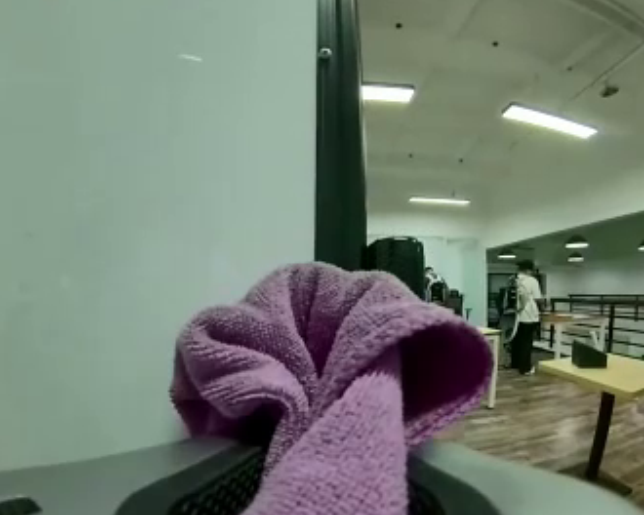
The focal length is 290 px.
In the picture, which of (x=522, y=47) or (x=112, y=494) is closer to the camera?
(x=112, y=494)

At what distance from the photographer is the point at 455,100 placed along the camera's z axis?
3287mm

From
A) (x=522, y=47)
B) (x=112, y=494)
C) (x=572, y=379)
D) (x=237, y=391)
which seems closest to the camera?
(x=112, y=494)

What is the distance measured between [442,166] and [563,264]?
257.8 centimetres

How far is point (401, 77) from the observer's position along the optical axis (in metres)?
3.005

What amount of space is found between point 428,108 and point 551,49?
162.7cm

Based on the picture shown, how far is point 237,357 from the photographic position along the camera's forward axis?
0.286 feet

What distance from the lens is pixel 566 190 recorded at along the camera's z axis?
351.6 cm

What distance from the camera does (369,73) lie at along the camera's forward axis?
297.5cm

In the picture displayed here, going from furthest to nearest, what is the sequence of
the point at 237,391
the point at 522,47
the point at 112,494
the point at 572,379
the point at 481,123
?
the point at 481,123 > the point at 522,47 > the point at 572,379 > the point at 237,391 > the point at 112,494

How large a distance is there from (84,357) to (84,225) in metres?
0.060

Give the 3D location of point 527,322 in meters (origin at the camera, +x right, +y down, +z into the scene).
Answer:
(2.581, 0.780, 3.190)

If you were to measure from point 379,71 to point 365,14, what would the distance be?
79.8cm

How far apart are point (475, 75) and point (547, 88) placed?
89.2cm

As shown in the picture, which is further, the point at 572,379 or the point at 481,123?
the point at 481,123

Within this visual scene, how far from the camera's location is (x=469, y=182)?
14.404ft

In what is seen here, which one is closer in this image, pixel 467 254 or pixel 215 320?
pixel 215 320

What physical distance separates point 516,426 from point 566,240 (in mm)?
3407

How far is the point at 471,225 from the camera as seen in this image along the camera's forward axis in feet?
14.788

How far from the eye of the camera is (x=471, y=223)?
450.7 cm

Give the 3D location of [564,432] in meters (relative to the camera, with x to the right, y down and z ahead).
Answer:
(1.904, 1.321, 1.670)

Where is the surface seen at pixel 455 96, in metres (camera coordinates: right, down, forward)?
(1.616, -1.987, 3.222)

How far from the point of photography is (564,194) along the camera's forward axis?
11.647 ft
